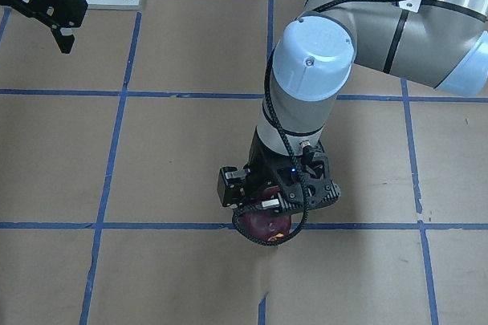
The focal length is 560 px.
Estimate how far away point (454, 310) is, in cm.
80.3
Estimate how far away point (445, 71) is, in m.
0.608
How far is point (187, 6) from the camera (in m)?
1.061
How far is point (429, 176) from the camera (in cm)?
91.0
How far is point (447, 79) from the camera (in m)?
0.614
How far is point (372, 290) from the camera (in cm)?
81.1
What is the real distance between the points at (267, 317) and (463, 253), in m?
0.307
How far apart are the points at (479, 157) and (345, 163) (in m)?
0.226
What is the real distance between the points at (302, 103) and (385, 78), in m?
0.459
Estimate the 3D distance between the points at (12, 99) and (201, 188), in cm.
36.8
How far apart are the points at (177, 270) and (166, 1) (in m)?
0.527
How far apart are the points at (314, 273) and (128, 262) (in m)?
0.271
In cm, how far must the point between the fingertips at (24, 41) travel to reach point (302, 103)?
29.0
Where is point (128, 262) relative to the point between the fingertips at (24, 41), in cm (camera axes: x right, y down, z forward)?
2.5, 27.8, 24.8
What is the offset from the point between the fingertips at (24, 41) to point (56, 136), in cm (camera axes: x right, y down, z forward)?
-12.3, 9.2, 34.2
